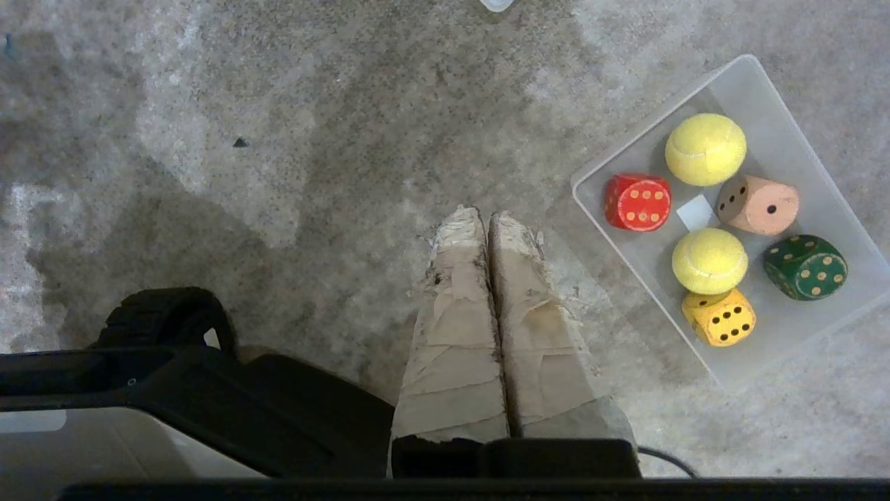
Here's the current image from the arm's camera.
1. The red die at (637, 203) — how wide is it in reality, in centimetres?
5.8 cm
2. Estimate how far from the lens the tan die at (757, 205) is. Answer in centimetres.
39.6 cm
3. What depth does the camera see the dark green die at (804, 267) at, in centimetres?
40.6 cm
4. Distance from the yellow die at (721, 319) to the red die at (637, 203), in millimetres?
143 mm
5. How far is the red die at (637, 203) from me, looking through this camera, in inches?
15.8 in
